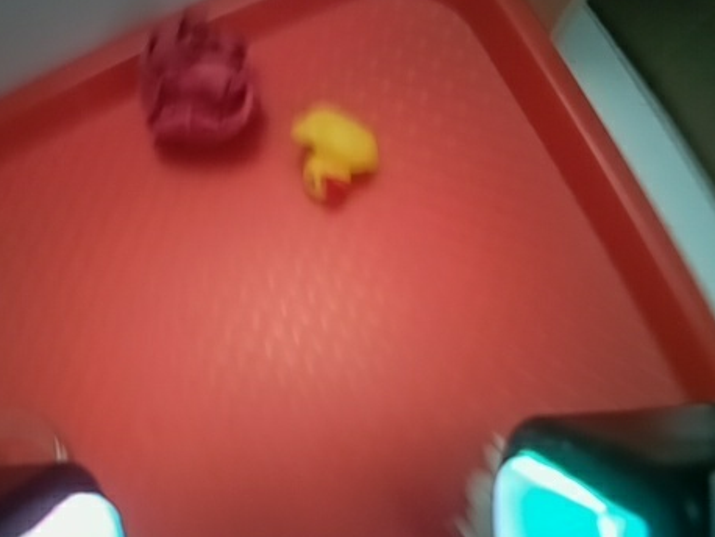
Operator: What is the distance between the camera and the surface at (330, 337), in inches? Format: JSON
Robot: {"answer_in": 7.7}
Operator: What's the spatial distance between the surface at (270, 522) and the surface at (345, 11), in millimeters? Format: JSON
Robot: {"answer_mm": 210}
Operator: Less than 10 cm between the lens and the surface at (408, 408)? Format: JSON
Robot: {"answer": false}
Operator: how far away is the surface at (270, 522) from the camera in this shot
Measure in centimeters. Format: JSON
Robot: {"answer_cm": 17.8}
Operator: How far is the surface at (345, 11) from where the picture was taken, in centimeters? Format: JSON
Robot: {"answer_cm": 22.7}
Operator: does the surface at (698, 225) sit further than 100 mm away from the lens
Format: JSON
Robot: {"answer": true}
